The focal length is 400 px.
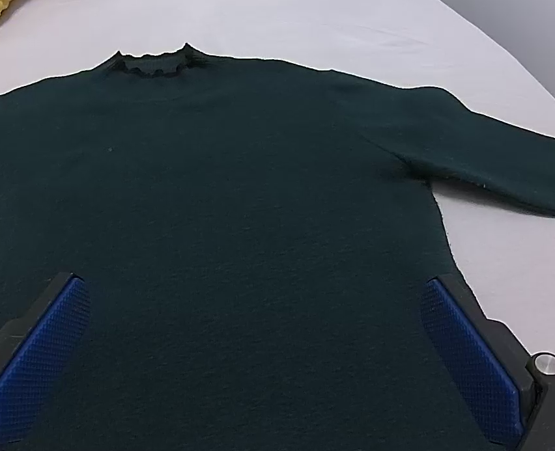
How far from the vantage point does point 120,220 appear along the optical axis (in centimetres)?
38.1

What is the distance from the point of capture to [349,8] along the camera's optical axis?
72.9 centimetres

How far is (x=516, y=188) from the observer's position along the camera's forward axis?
1.559 feet

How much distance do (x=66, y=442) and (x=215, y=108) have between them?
41.3 cm

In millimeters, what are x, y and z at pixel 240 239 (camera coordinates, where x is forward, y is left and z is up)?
(391, 36, -13)

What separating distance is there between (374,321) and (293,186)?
0.17 metres

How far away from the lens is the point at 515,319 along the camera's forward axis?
0.37 m

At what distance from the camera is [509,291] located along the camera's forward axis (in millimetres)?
394

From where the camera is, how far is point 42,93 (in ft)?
1.62

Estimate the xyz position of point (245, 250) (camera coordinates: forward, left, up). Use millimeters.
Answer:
(385, 30, -24)

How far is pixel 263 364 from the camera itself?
0.33m

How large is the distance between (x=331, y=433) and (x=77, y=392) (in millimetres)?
209

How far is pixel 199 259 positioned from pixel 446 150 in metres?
0.34

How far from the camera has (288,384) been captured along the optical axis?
1.040ft

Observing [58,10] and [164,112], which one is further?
[58,10]

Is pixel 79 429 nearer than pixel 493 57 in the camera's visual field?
Yes

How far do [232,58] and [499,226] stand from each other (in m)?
0.45

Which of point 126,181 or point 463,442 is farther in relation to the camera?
point 126,181

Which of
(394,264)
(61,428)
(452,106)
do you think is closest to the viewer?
(61,428)

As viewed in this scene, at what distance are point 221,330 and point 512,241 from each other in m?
0.35

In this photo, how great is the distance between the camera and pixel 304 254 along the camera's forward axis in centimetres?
39.1

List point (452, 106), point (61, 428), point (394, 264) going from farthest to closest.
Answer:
1. point (452, 106)
2. point (394, 264)
3. point (61, 428)

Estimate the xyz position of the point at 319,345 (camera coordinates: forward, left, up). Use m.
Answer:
(0.340, -0.037, -0.105)
